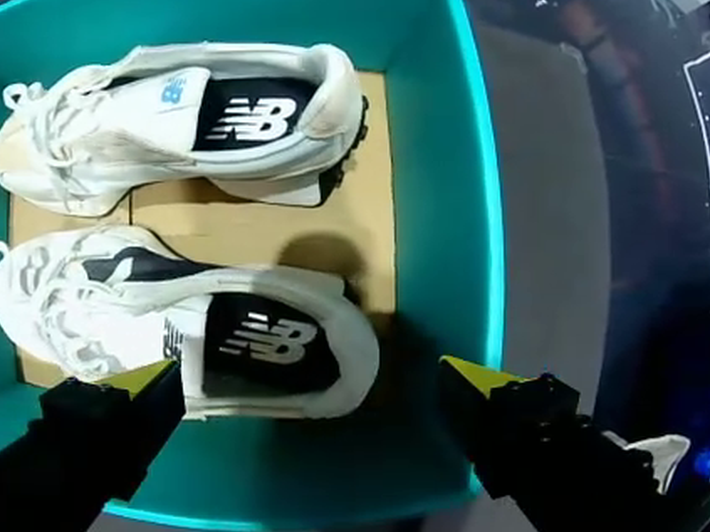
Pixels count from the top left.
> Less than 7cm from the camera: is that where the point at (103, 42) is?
No.
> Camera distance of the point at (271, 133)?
Approximately 21.5cm.
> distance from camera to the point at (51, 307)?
Approximately 15.4cm.
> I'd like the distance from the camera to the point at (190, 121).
Approximately 15.7cm.
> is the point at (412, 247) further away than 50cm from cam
No.
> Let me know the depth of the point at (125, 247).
Approximately 19.5cm.
